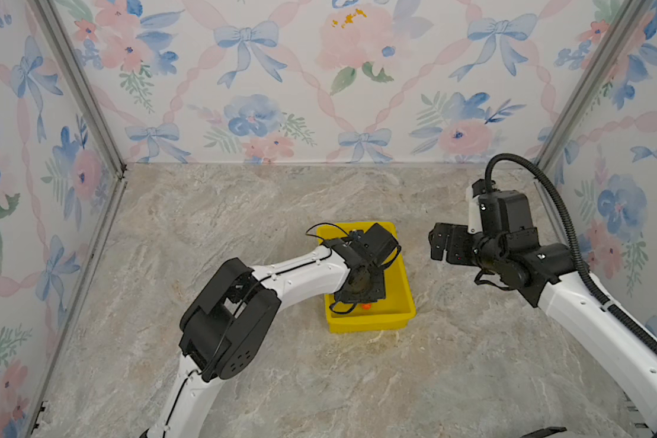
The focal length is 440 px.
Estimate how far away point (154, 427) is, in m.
0.64
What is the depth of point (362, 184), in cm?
119.2
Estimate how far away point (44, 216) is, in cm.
91.1
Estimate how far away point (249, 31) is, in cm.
97.0
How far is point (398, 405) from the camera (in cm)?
83.6
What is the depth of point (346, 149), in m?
1.22
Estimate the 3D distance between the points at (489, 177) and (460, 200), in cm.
46.8
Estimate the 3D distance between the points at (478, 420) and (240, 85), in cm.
87.4
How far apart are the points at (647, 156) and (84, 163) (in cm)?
124.8
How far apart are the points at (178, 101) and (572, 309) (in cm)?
94.1
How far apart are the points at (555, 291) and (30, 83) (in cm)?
98.3
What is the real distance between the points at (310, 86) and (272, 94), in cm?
9.5
